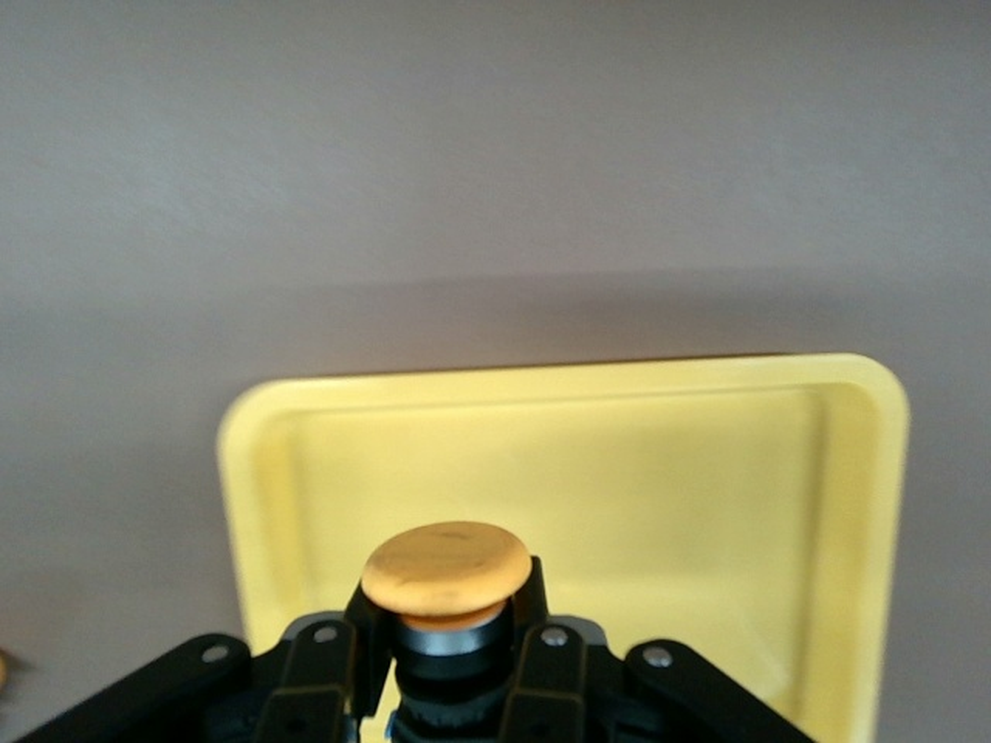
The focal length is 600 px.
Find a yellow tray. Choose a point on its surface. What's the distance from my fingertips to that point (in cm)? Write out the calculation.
Where the fingertips would meet: pixel (459, 592), depth ≈ 16.4 cm
Yellow tray: pixel (706, 503), depth ≈ 32.7 cm
Forward = object depth − fingertip depth = 32.7 − 16.4 = 16.3 cm
Right of the fingertips ≈ 12.4 cm
Down from the fingertips ≈ 1.2 cm
Straight-line distance = √(forward² + right² + down²) = √(16.3² + 12.4² + 1.2²) = 20.5 cm
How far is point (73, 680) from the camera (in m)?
0.338
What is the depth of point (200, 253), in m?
0.289
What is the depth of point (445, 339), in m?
0.303
